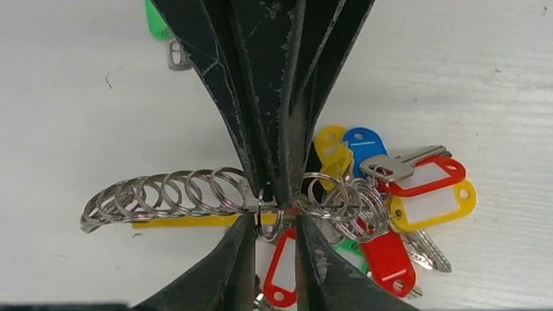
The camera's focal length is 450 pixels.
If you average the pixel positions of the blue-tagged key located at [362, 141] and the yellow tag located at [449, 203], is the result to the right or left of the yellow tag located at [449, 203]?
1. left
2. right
1
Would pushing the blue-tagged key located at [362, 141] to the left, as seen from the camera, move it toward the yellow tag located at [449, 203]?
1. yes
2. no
2
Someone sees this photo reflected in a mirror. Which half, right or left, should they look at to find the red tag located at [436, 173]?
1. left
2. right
1
